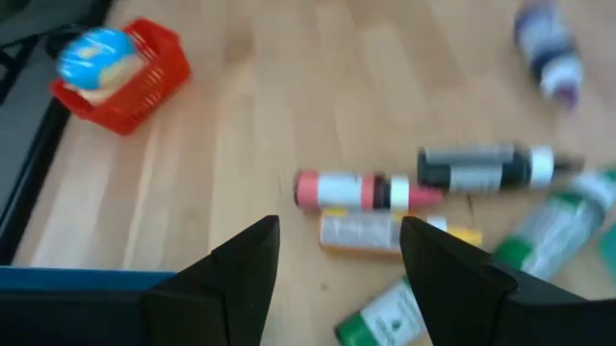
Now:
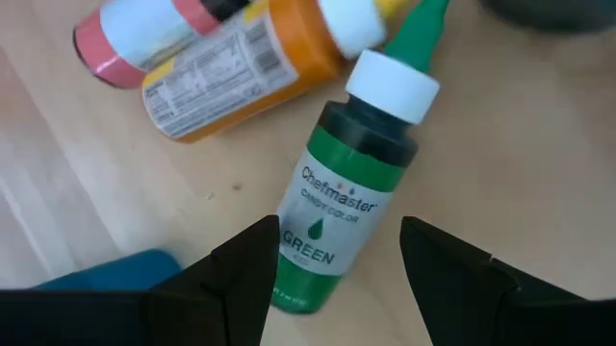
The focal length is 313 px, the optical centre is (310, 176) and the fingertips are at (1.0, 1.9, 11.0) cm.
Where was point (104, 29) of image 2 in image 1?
[319, 183]
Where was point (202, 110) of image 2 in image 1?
[351, 242]
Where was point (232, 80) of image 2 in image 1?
[376, 238]
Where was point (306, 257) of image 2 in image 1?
[385, 338]
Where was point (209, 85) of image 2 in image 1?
[362, 234]
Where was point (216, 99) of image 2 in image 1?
[361, 241]
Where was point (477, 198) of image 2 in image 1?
out of view
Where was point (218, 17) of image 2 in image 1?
[373, 205]
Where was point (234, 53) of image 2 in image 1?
[382, 227]
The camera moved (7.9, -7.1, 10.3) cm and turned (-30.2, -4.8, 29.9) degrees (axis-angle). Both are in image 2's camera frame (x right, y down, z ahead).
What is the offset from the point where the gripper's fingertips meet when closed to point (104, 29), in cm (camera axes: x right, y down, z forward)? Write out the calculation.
Match in image 1: (319, 183)
Lens distortion: small
Without the rotation = (319, 183) rotated by (30.2, 4.8, -29.9) degrees = (303, -3)
Shift in x = 303 − 104 = 199 px
Pixels from centre = 303 − 310 = -7 px
Depth = (focal length × move right − pixels from centre × move ahead) / shift = (313 × 7.9 − (-7) × 10.3) / 199 = (2472.7 − (-72.1)) / 199 = 2544.8 / 199 = 12.8 cm
Right of the camera ≈ -8.6 cm
Down from the camera ≈ -6.1 cm
Offset = (right, down, depth) − fingertips = (-8.6, -6.1, 12.8) − (1.0, 1.9, 11.0) = (-9.6, -8.0, 1.8) cm
If I closed now, would that point be between the fingertips? no
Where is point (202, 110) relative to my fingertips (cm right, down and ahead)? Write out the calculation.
Match in image 1: (351, 242)
Lens distortion: small
Without the rotation = (351, 242) rotated by (30.2, 4.8, -29.9) degrees = (365, 40)
Shift in x = 365 − 202 = 163 px
Pixels from centre = 365 − 310 = 55 px
Depth = (focal length × move right − pixels from centre × move ahead) / shift = (313 × 7.9 − 55 × 10.3) / 163 = (2472.7 − 566.5) / 163 = 1906.2 / 163 = 11.7 cm
Right of the camera = (x − centre x) × depth / focal length = (202 − 310) × 11.7 / 313 = -4.0 cm
Down from the camera = (y − centre y) × depth / focal length = (110 − 176) × 11.7 / 313 = -2.5 cm
Offset = (right, down, depth) − fingertips = (-4.0, -2.5, 11.7) − (1.0, 1.9, 11.0) = (-5.0, -4.4, 0.7) cm
If I closed now, would that point be between the fingertips? no
